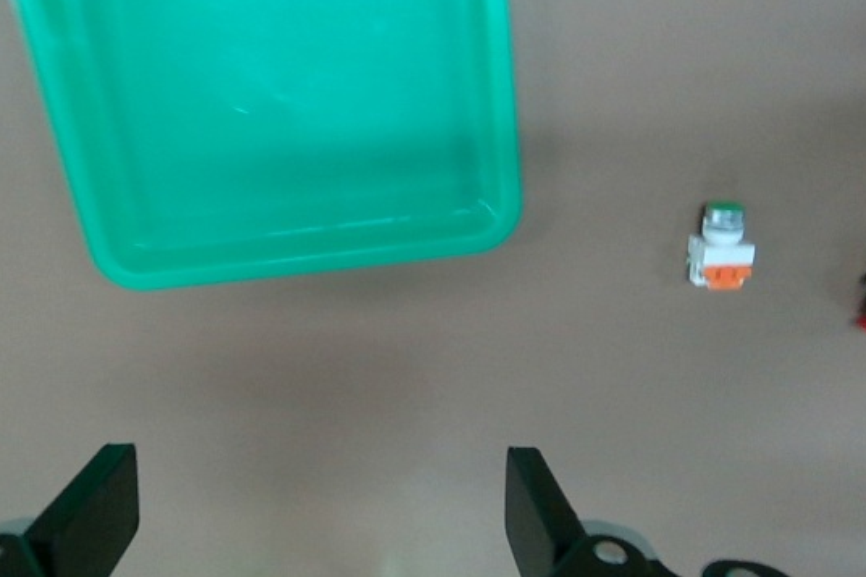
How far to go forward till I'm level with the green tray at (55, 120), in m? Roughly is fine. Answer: 0.30 m or so.
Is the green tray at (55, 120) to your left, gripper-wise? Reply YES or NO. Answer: YES.
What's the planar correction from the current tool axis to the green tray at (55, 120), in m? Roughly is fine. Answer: It's 0.21 m left and 0.11 m up in the gripper's frame.
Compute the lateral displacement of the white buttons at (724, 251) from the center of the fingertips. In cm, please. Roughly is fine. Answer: 28 cm right or so.
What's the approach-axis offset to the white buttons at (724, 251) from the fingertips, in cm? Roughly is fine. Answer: Roughly 31 cm.
